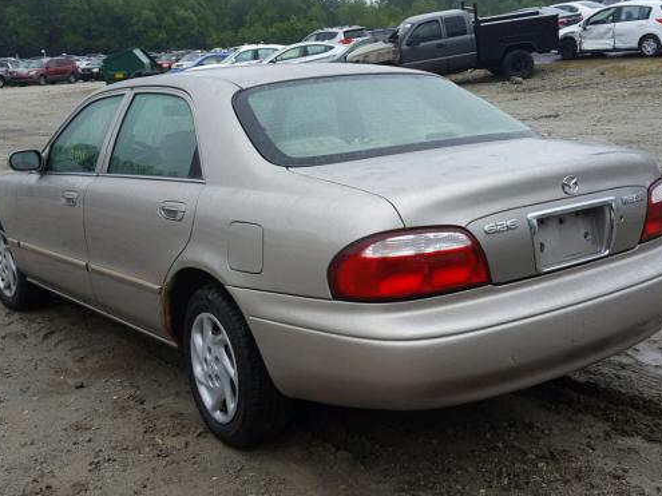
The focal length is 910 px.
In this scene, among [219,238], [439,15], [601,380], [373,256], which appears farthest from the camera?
[439,15]

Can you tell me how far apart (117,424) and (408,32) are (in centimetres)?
2031

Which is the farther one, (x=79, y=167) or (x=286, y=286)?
(x=79, y=167)

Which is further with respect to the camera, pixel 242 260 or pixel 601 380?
pixel 601 380

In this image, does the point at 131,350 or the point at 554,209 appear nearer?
the point at 554,209

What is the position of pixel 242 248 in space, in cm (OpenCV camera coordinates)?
(-34, 0, 348)

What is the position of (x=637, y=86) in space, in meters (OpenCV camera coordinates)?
(6.45, -3.41, 19.08)

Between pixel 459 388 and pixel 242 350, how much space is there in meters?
0.91

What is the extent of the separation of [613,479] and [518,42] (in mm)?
21008

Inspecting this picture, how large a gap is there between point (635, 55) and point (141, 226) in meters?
23.1

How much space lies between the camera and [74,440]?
4.05 meters

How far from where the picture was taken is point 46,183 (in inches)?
206

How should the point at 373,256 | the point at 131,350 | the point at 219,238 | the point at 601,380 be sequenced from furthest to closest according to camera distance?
the point at 131,350 → the point at 601,380 → the point at 219,238 → the point at 373,256

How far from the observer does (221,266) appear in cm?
358

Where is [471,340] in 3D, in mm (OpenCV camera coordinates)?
(468, 307, 3033)

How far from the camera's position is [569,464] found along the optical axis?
11.4 ft

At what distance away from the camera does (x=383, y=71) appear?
4593 mm

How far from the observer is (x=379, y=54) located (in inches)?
931

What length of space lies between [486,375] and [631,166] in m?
1.15

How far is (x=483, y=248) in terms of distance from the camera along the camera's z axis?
10.2 feet

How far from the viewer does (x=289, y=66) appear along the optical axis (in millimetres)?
4461

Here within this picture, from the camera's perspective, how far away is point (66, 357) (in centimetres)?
518

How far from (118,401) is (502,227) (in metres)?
2.26
